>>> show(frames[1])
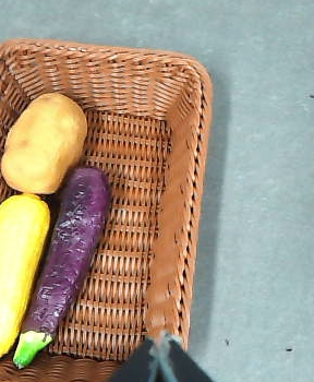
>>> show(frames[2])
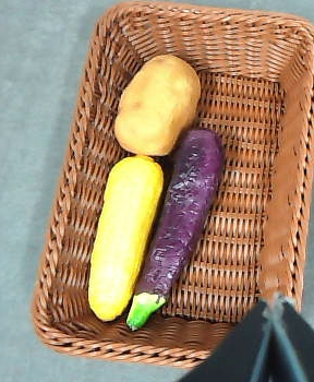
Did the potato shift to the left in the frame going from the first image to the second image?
no

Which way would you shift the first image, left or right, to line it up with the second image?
right

